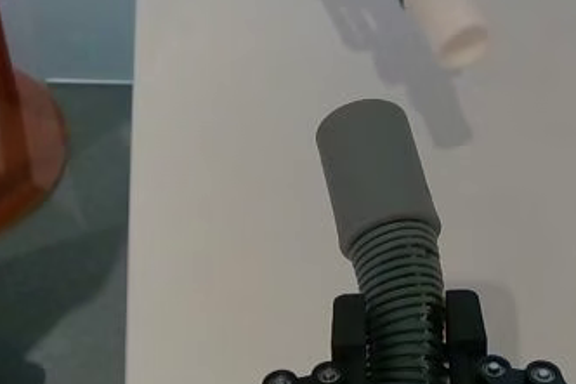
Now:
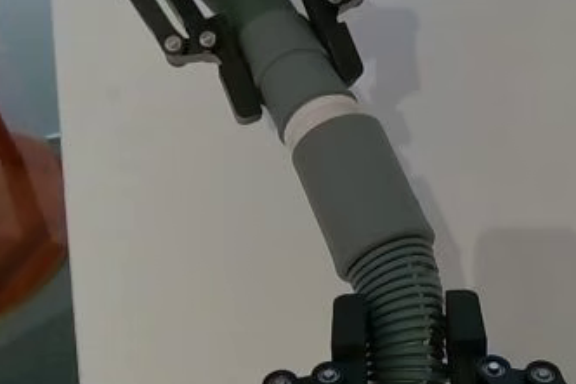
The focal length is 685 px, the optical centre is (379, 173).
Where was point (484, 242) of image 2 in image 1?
[504, 227]
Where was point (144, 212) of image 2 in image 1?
[200, 139]
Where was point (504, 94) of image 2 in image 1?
[539, 103]
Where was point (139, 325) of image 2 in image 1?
[183, 236]
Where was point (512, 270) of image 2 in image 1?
[525, 255]
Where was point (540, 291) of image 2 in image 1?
[547, 278]
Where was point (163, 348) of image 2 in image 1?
[203, 260]
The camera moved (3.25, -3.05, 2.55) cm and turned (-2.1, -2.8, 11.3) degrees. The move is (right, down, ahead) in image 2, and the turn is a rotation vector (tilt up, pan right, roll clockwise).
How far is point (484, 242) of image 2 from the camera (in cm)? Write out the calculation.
Match in image 1: (504, 227)
Lens distortion: small
With the camera's turn undone = (504, 227) rotated by (2.1, 2.8, -11.3) degrees = (544, 173)
Parallax in y = 173 - 242 = -69 px
Pixels from centre = 173 - 173 = 0 px
Depth = (focal length · move down - pixels from centre · move ahead) / parallax = (685 · (-3.05) - 0 · 2.55) / (-69) = (-2089.25 - 0) / (-69) = -2089.25 / (-69) = 30.3 cm
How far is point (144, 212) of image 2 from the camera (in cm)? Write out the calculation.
Match in image 1: (200, 139)
Lens distortion: small
With the camera's turn undone = (200, 139) rotated by (2.1, 2.8, -11.3) degrees = (229, 147)
Parallax in x = 229 - 144 = 85 px
Pixels from centre = 229 - 379 = -150 px
Depth = (focal length · move right - pixels from centre · move ahead) / parallax = (685 · 3.25 - (-150) · 2.55) / 85 = (2226.25 - (-382.5)) / 85 = 2608.75 / 85 = 30.7 cm
